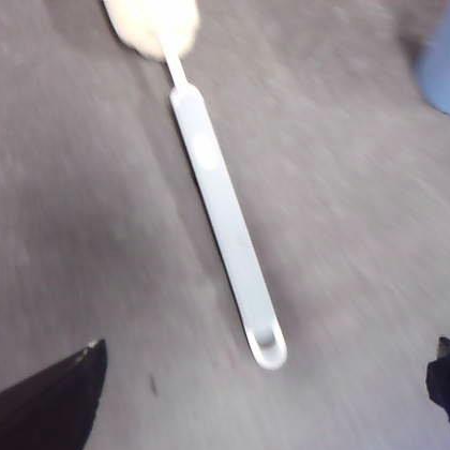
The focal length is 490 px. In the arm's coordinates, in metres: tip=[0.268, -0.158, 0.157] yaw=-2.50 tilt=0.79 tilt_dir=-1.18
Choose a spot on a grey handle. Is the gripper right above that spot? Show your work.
Grey handle: pixel (261, 329)
Going straight down, the gripper lands at: (209, 421)
Gap right in the picture ≈ 0.025 m
Gap up in the picture ≈ 0.047 m
Picture right, in the arm's axes = (cos(yaw), sin(yaw)) = (cos(-2.50), sin(-2.50)) = (-0.801, -0.598)
Picture up, in the arm's axes = (-sin(yaw), cos(yaw)) = (0.598, -0.801)
Move = gap right * picture right + gap up * picture up = 0.025 * (-0.801, -0.598) + 0.047 * (0.598, -0.801) = (0.008, -0.053) m
Target = tip + move = (0.268, -0.158) + (0.008, -0.053) = (0.276, -0.211) m
Distance to move = sqrt(0.008^2 + (-0.053)^2) = 0.054 m
Lined up (within 0.02 m)? 0.054 >= 0.02, so no
